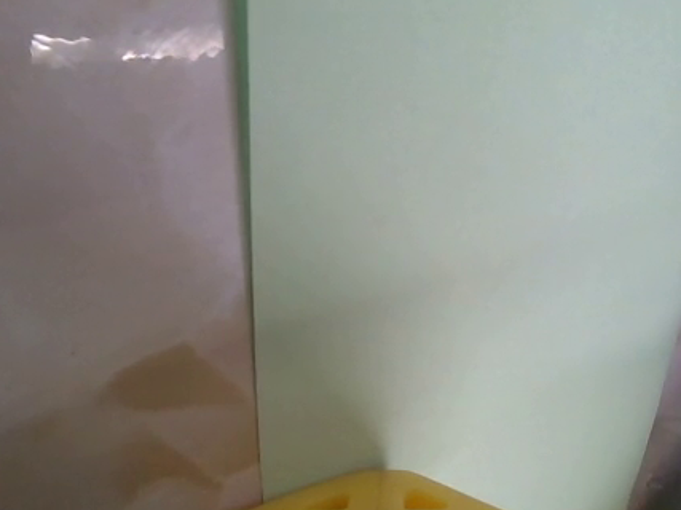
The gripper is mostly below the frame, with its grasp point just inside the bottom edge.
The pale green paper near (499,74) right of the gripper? yes
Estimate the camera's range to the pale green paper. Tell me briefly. Its depth is about 2.7 in.
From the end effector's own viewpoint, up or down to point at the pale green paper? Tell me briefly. Should be up.
